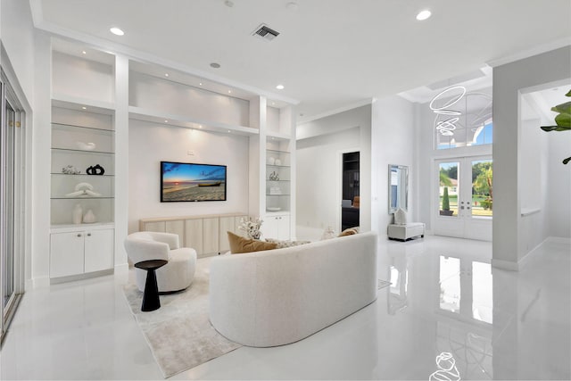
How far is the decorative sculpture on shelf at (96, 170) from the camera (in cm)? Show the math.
Endpoints: (85, 170), (105, 170)
True span ≈ 30.4 cm
Span in the image = 105 − 85 = 20 px
Focal length ≈ 270 px
Depth = focal length × true span ÷ span in the image = 270 × 30.4 ÷ 20 = 410.4 cm
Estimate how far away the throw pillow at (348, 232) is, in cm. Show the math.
Endpoints: (339, 234), (358, 230)
True span ≈ 22.9 cm
Span in the image = √((358 − 339)² + (234 − 230)²) = 19 px
Depth = focal length × true span ÷ span in the image = 270 × 22.9 ÷ 19 = 325.4 cm
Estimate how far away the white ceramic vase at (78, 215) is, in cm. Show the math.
Endpoints: (77, 203), (77, 224)
True span ≈ 30.8 cm
Span in the image = 224 − 203 = 21 px
Depth = focal length × true span ÷ span in the image = 270 × 30.8 ÷ 21 = 396.0 cm
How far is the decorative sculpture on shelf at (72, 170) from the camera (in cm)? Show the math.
Endpoints: (61, 171), (80, 171)
True span ≈ 29.2 cm
Span in the image = 80 − 61 = 19 px
Depth = focal length × true span ÷ span in the image = 270 × 29.2 ÷ 19 = 414.9 cm
